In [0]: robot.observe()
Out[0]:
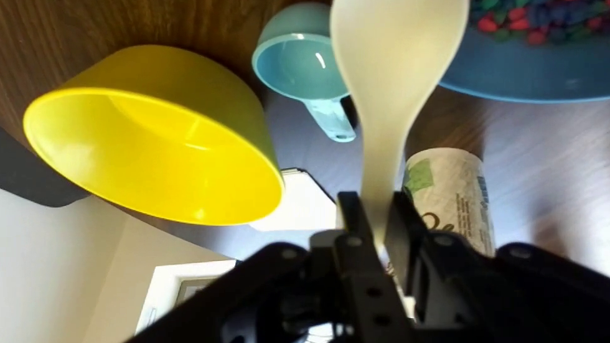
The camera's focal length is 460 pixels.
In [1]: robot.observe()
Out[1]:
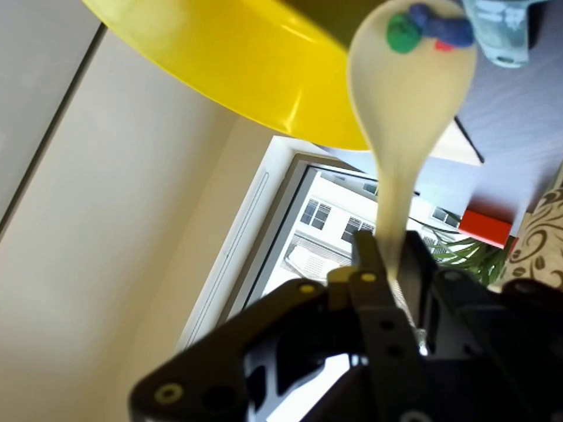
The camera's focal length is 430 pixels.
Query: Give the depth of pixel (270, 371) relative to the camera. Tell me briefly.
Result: Somewhere near 10.2 cm.
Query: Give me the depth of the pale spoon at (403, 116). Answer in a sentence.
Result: The pale spoon at (403, 116) sits about 13.4 cm away.
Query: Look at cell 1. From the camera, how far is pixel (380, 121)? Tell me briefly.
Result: 13.6 cm.
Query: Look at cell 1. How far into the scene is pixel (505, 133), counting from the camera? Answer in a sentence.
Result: The depth is 30.6 cm.
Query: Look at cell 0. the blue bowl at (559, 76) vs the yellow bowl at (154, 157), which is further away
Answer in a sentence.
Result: It would be the yellow bowl.
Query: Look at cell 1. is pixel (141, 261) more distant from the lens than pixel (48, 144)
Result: Yes
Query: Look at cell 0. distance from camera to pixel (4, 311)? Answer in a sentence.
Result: It's roughly 150.7 cm from the lens.
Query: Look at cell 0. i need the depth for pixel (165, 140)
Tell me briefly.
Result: About 39.1 cm from the camera.
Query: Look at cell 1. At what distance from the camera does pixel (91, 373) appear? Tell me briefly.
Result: Depth: 172.1 cm.
